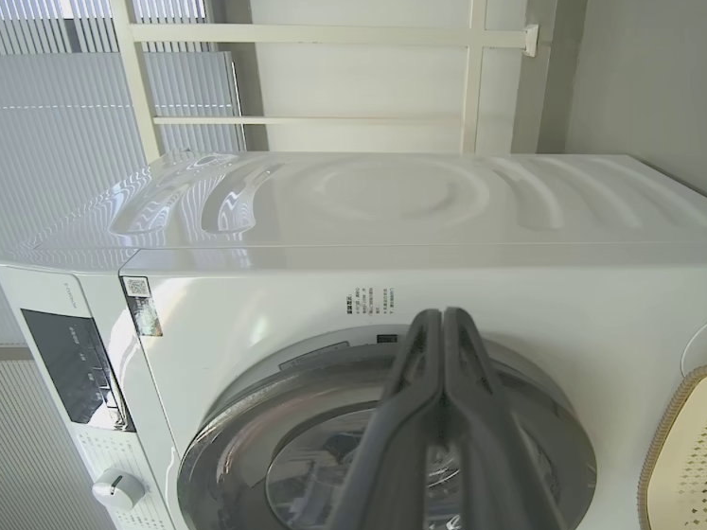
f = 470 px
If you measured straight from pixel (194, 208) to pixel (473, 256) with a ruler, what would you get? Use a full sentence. The 3D distance between pixel (194, 208) and pixel (473, 256) comes to 323 mm.
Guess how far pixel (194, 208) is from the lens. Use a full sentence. The scene depth at pixel (194, 208) is 552 mm.
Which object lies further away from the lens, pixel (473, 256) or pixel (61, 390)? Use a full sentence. Of the two, pixel (473, 256) and pixel (61, 390), the farther is pixel (61, 390).
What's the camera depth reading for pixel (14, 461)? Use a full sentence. The distance between the lens and pixel (14, 461) is 1632 mm.
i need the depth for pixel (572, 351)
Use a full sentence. In camera coordinates, pixel (572, 351) has a depth of 438 mm.
